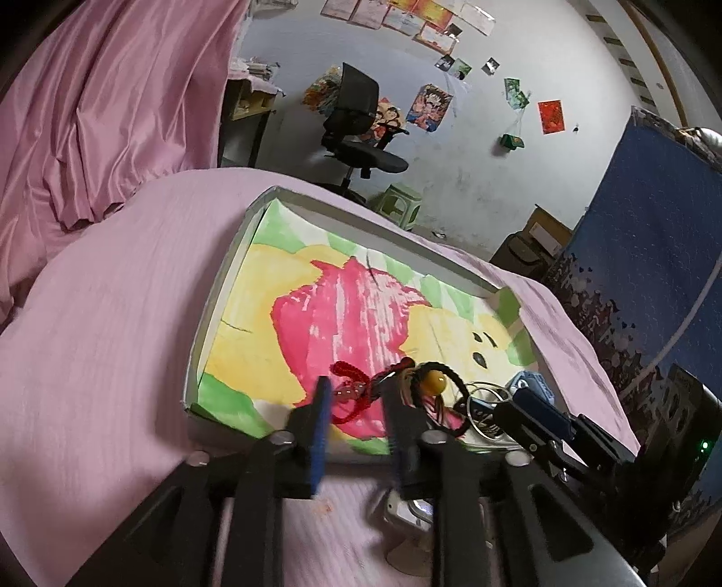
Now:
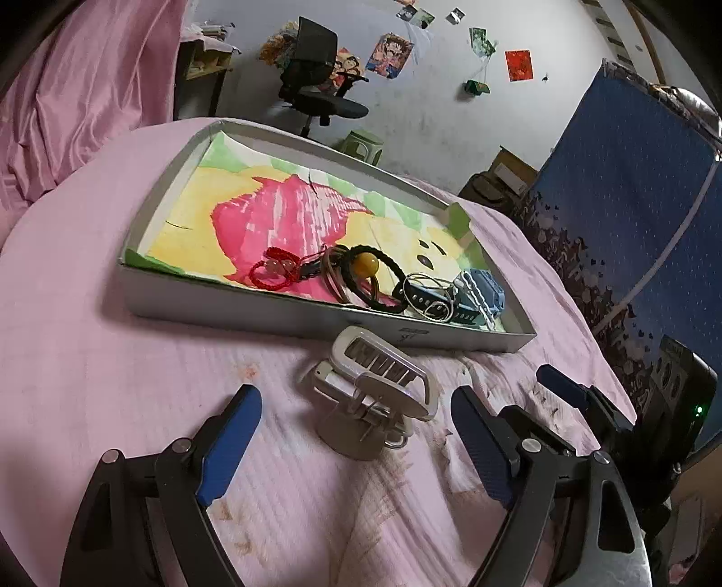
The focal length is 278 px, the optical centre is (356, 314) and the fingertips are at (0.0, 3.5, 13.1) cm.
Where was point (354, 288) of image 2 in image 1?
[421, 408]
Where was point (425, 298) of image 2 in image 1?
[485, 411]
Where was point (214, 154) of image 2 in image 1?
[268, 227]
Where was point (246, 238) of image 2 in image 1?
[311, 346]
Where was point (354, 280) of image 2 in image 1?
[421, 398]
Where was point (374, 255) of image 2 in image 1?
[442, 372]
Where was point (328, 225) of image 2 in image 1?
[391, 326]
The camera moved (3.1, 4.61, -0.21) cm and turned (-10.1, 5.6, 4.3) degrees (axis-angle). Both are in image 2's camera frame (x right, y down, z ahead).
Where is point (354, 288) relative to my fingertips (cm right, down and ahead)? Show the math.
Same point in image 1: (421, 408)
Lens distortion: too large to triangulate
Depth ≈ 17.8 cm
Right of the camera = (x − centre x) × depth / focal length = (354 − 356) × 17.8 / 278 = -0.1 cm
Down from the camera = (y − centre y) × depth / focal length = (288 − 314) × 17.8 / 278 = -1.7 cm
From the fingertips = (right, down, depth) − fingertips = (-0.1, -1.7, 17.8) − (0.0, 3.5, 13.1) = (-0.1, -5.2, 4.7) cm
Is that point where the fingertips would close? no
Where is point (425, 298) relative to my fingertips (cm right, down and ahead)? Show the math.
Same point in image 1: (485, 411)
Lens distortion: too large to triangulate
Depth ≈ 21.1 cm
Right of the camera ≈ 5.4 cm
Down from the camera ≈ -1.2 cm
From the fingertips = (right, down, depth) − fingertips = (5.4, -1.2, 21.1) − (0.0, 3.5, 13.1) = (5.4, -4.7, 8.0) cm
Is that point where the fingertips would close? no
